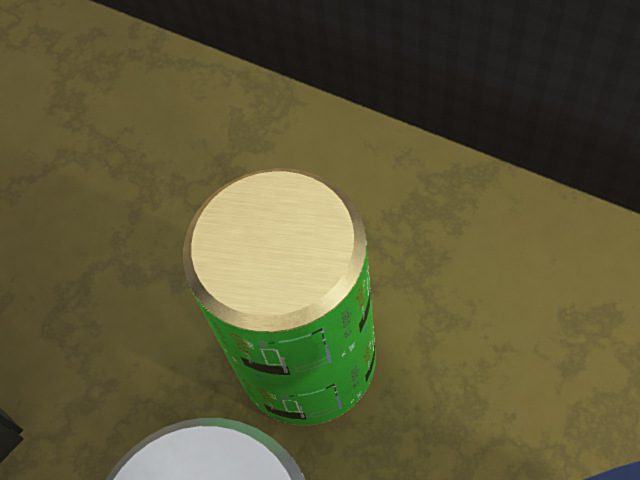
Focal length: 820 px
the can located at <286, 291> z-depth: 27.8 cm
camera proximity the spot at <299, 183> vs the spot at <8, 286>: the spot at <299, 183>
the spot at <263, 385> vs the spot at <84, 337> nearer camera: the spot at <263, 385>
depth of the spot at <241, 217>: 29.4 cm
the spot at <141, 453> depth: 26.8 cm
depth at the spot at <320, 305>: 27.6 cm
